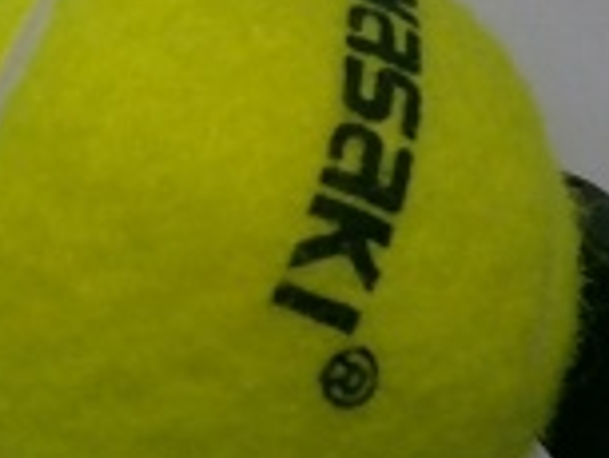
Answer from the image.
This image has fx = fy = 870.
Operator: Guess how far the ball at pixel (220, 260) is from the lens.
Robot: 61 mm.
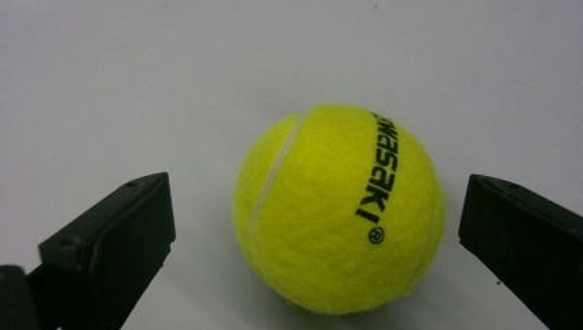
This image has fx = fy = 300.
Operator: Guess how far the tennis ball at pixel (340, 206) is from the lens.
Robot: 73 mm.
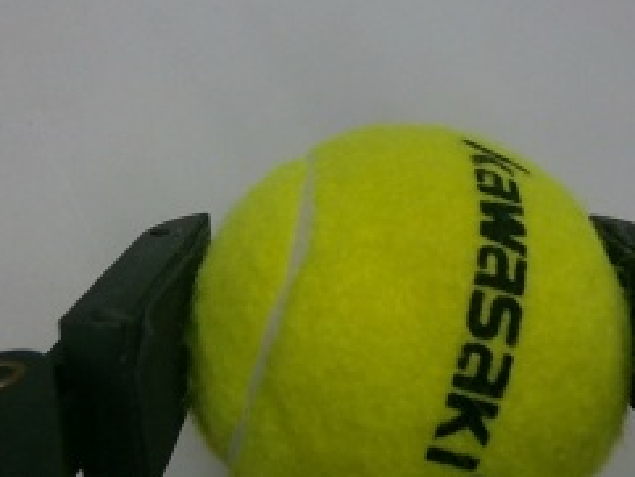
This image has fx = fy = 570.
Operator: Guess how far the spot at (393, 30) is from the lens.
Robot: 185 mm.
